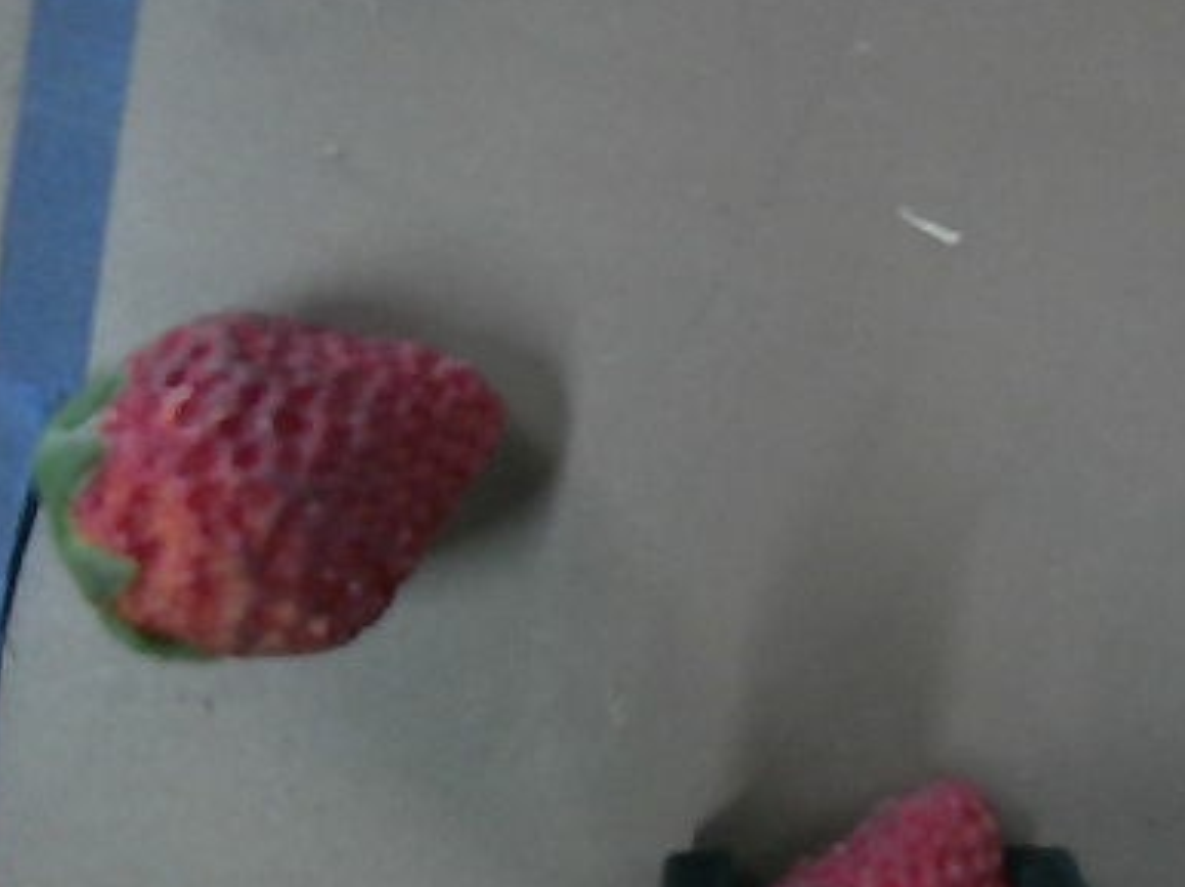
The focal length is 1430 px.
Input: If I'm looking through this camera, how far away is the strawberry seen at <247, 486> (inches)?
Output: 4.7
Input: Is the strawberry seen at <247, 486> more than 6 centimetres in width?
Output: no
